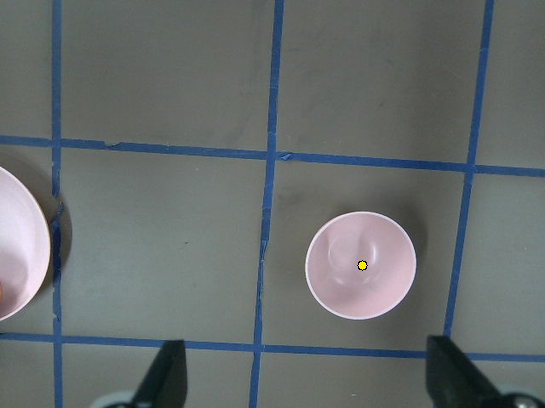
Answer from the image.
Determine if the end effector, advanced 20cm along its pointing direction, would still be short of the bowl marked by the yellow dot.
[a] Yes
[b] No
[a] Yes

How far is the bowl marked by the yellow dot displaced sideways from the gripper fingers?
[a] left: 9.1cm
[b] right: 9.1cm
[b] right: 9.1cm

